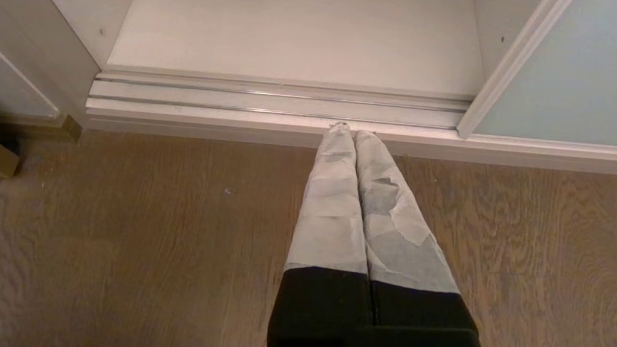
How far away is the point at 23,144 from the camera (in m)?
0.790

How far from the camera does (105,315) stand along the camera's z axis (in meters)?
0.669

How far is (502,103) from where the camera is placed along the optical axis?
2.033ft

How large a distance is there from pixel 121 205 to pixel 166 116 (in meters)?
0.189

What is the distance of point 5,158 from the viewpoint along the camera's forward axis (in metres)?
0.729

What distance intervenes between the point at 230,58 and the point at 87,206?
397mm

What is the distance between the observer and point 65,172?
30.35 inches

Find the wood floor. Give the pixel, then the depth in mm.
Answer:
(108, 232), 725 mm

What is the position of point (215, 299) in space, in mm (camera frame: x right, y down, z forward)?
(-160, 216, 683)

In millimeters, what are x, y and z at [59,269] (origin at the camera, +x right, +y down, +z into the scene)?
(-439, 169, 697)

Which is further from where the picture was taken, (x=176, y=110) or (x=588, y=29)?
(x=176, y=110)

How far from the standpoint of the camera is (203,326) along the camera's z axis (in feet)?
2.183

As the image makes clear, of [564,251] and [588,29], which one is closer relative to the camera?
[588,29]

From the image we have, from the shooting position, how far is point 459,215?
0.750 m

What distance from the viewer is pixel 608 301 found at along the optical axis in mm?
697

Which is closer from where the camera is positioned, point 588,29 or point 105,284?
point 588,29

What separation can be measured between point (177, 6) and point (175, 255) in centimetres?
53.2

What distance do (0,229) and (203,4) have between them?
0.594m
